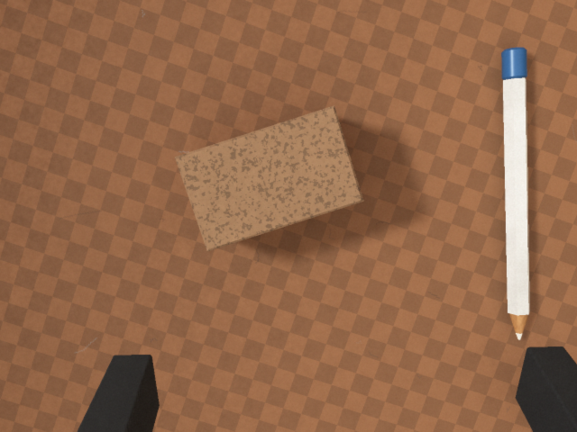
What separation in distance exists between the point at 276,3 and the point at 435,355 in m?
0.175

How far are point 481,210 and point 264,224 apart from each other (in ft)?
0.348

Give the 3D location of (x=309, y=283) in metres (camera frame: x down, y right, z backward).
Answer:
(0.031, 0.010, -0.250)

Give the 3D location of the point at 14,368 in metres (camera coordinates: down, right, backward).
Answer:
(0.070, -0.125, -0.252)

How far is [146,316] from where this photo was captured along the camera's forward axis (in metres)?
0.250

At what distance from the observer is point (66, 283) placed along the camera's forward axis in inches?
9.78

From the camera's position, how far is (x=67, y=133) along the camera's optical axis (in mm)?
241

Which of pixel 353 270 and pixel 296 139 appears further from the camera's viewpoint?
pixel 353 270

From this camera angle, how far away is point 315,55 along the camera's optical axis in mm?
239

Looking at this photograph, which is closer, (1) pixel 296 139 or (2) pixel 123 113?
(1) pixel 296 139

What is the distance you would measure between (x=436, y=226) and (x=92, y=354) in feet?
0.551

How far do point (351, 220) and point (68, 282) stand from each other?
131 mm

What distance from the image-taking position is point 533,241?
0.249 meters

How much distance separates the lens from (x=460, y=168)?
0.245m

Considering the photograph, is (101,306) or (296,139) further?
(101,306)

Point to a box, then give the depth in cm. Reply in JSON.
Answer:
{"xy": [270, 178], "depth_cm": 20.3}

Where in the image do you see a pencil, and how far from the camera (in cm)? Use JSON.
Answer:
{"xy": [516, 184], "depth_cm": 23.6}

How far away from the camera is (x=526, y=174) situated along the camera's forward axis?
0.237 m

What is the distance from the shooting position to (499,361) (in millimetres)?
255
